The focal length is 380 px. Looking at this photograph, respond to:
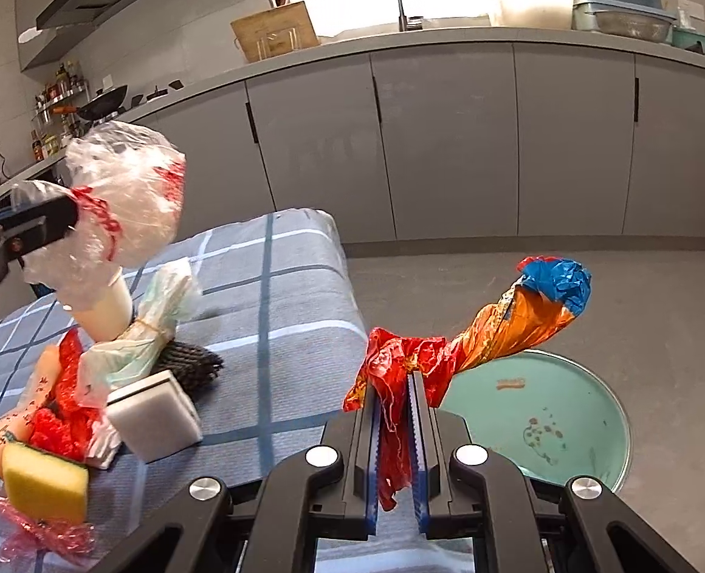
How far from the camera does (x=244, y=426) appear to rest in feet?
0.812

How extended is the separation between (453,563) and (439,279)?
107.8 cm

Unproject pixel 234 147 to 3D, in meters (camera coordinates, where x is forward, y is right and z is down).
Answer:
(1.232, -0.427, -0.490)

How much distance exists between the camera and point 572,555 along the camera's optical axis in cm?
4.4

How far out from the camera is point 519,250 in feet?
4.004

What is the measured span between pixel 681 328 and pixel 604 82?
0.773 metres

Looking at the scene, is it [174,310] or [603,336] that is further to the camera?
[603,336]

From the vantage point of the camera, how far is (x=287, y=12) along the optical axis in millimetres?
1263

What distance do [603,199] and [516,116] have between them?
417mm

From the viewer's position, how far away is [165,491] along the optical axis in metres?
0.206

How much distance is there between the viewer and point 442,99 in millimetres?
996

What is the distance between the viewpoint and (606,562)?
0.036 meters

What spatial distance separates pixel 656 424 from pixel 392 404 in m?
0.857

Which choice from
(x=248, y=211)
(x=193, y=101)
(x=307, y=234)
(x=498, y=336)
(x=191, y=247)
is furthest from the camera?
(x=248, y=211)

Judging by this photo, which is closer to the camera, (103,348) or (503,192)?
(103,348)

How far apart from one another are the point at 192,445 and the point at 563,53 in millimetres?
1213

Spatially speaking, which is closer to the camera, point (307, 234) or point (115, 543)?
point (115, 543)

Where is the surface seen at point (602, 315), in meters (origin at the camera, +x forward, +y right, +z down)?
(0.904, 0.713, 0.081)

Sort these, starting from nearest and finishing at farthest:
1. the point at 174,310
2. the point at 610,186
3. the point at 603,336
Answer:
1. the point at 174,310
2. the point at 603,336
3. the point at 610,186

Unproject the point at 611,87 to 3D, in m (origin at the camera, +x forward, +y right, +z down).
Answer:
(0.815, 0.765, -0.616)

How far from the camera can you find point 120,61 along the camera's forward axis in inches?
63.70

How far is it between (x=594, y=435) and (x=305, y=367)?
31.6 cm

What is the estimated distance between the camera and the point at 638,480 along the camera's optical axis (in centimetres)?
50.3
